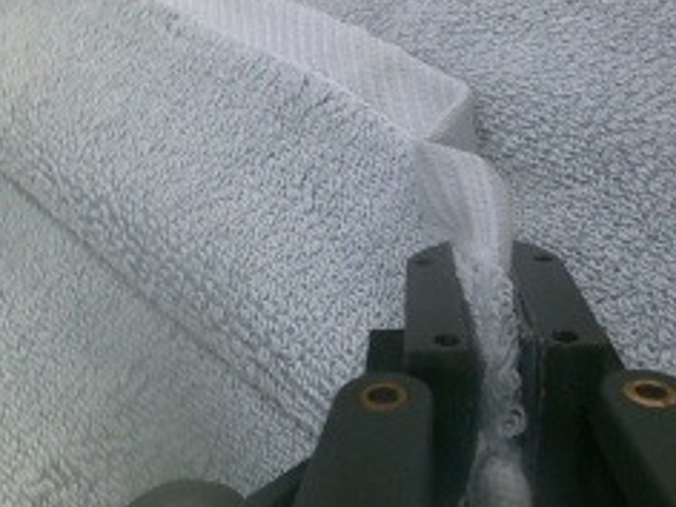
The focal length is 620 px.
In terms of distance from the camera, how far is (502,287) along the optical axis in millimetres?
89

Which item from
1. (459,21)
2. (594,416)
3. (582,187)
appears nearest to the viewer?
(594,416)

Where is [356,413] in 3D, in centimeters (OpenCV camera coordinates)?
(0.2, 1.7, 6.5)

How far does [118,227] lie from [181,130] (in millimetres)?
29

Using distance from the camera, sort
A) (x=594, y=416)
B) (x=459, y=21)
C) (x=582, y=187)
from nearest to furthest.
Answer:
(x=594, y=416) < (x=582, y=187) < (x=459, y=21)

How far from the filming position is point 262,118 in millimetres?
144

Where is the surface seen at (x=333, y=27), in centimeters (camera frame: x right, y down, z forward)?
(-0.1, -5.6, 15.6)

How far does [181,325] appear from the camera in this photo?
122 mm

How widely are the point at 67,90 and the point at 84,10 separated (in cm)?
3.2

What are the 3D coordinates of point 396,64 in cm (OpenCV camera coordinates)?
(1.3, -4.2, 13.9)

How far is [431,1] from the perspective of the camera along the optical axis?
0.157 m

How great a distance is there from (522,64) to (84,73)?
0.393 feet

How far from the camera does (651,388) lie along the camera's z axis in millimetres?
65

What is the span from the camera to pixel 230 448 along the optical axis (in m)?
0.103

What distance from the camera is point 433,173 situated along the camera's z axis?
110mm

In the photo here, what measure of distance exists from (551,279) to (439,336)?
0.82 inches

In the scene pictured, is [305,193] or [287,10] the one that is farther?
[287,10]

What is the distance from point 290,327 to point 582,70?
0.076 meters

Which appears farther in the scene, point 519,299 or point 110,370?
point 110,370

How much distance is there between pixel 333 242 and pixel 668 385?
0.209 feet

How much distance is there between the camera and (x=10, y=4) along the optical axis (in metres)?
0.207

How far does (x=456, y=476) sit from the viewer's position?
7.7 centimetres

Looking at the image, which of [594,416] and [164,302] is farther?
[164,302]
